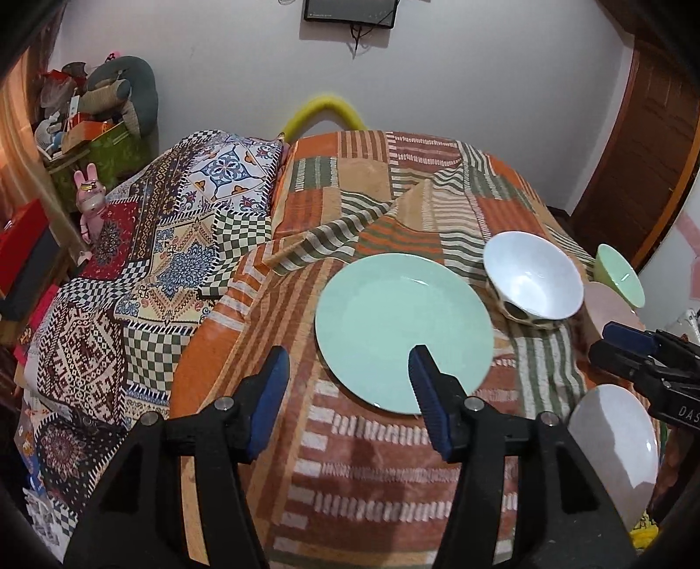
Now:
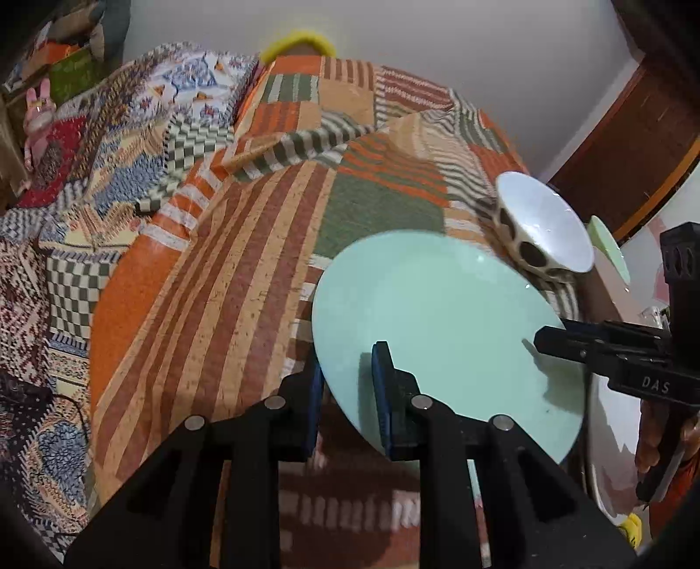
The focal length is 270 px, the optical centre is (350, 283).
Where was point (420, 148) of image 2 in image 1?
[428, 217]
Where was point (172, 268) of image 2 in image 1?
[234, 343]
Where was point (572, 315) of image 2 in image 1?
[561, 355]
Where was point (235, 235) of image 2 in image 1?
[277, 323]
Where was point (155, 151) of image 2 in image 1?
[206, 242]
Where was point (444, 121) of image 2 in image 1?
[453, 181]
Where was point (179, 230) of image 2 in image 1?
[236, 315]
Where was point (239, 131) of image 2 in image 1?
[274, 221]
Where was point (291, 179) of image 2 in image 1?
[314, 276]
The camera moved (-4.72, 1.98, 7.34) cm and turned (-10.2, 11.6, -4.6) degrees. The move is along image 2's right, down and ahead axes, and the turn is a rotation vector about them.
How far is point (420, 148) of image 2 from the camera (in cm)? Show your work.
In image 1: (428, 217)
Lens distortion: too large to triangulate
Depth by eye ≈ 34.9 cm
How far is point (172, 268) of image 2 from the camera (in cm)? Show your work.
In image 1: (234, 343)
Lens distortion: too large to triangulate
Depth by eye ≈ 18.2 cm
